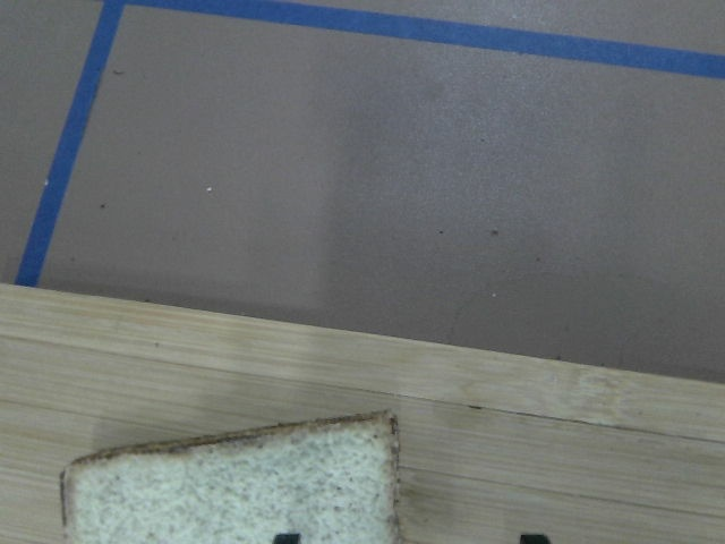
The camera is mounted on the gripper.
Estimate the distance between the camera and pixel column 565, row 484. Round it.
Approximately 17 centimetres
How far does pixel column 24, row 525 lie from the point of view of this shot? Round it.
Approximately 18 centimetres
Compute the depth of pixel column 104, row 316 in camera coordinates. Round it.
Approximately 19 centimetres
